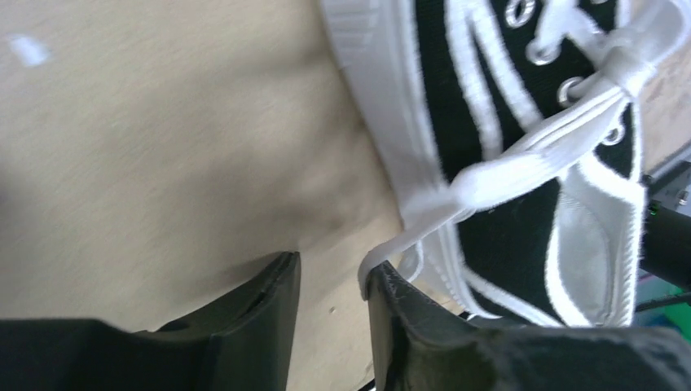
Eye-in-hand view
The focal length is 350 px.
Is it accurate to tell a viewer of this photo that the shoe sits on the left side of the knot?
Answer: yes
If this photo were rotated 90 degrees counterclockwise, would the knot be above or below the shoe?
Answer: above
